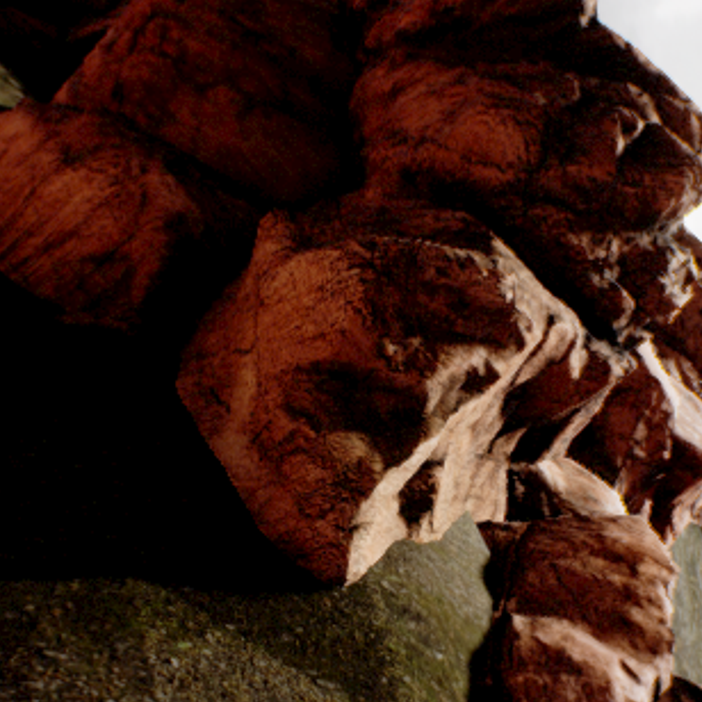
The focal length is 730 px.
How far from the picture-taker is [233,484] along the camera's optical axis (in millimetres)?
6665

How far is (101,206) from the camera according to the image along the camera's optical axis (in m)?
10.5

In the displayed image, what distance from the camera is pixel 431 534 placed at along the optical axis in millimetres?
7168

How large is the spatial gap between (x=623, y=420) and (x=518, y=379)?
12608mm

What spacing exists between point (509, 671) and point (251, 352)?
3966 millimetres

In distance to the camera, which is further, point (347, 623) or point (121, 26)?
point (121, 26)

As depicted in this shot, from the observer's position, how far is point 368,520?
5.75 meters

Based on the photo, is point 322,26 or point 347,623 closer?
point 347,623

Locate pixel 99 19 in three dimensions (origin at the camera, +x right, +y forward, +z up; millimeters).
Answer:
(-9669, 31583, 12478)

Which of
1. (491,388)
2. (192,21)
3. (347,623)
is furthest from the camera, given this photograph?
(192,21)

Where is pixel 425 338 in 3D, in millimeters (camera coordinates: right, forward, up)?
(703, 6900, 80)

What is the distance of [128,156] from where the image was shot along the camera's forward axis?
1064 centimetres

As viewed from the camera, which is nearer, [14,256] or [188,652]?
[188,652]

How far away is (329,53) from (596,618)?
9786 mm

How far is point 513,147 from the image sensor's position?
8.62m

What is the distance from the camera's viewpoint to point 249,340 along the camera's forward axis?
25.2 ft

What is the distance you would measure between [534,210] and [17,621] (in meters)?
6.92

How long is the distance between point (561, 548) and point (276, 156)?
7184mm

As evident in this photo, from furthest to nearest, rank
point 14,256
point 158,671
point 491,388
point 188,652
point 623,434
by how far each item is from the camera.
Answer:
point 623,434 > point 14,256 > point 491,388 > point 188,652 > point 158,671

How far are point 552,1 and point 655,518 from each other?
55.9 ft

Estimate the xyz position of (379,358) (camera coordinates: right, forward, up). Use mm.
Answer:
(268, 6628, -106)

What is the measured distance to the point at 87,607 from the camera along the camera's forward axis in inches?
178

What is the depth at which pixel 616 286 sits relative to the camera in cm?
906
